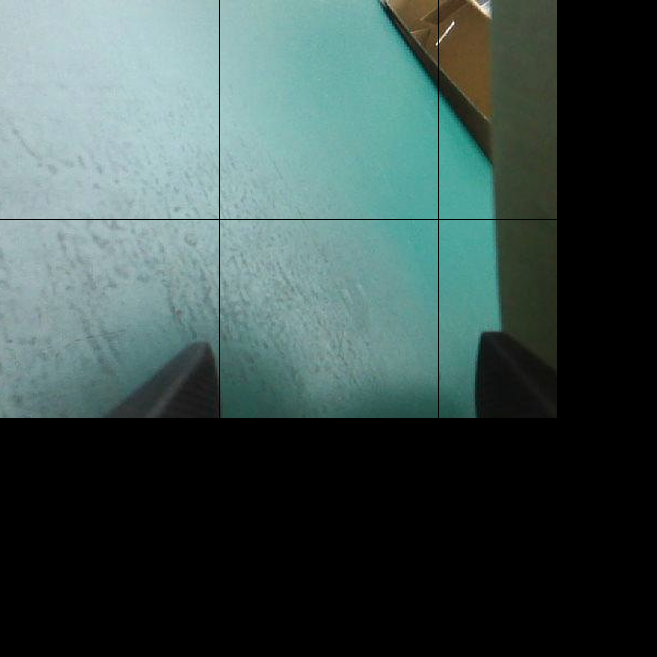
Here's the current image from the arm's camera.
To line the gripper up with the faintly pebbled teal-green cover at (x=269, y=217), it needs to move 0.056 m left.
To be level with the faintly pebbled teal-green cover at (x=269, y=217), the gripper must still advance 0.304 m.
